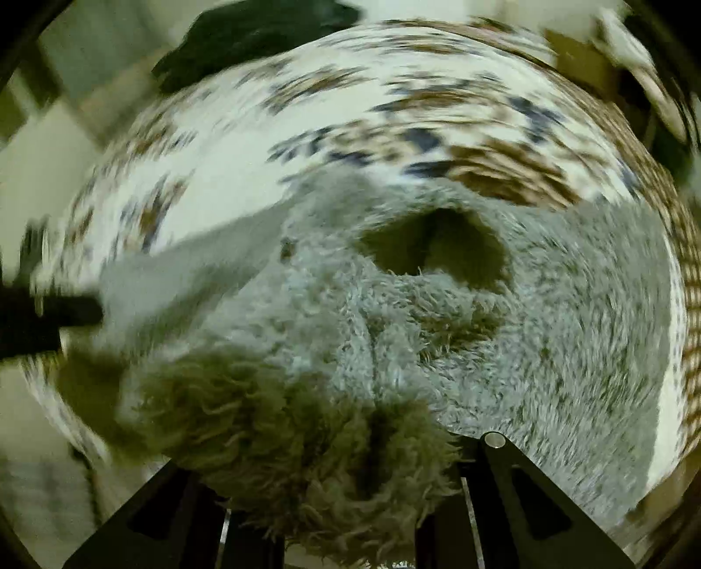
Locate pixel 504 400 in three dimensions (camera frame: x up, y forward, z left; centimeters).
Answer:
(-4.1, 8.6, -6.1)

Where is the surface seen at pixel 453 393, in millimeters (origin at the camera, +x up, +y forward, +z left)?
(-36, 89, -39)

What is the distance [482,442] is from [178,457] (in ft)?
0.29

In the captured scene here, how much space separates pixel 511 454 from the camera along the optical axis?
0.198 feet

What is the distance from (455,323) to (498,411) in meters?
0.04

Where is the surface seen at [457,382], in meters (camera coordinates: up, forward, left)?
(-0.032, 0.091, -0.041)

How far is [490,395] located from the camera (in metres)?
0.09

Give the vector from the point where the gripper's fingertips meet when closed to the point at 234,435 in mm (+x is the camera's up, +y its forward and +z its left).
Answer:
(2, -74, 29)

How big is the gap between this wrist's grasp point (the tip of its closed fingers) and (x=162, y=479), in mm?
98

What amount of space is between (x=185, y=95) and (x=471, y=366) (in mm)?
570

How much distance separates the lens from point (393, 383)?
82 millimetres

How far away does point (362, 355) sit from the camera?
88mm

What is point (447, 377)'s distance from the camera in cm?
9.2

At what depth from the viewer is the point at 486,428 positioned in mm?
82

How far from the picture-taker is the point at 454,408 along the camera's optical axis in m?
0.09

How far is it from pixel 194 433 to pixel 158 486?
0.79 inches

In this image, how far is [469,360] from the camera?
0.310 ft

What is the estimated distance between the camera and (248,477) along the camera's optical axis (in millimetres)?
52

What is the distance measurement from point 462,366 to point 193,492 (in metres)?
0.10
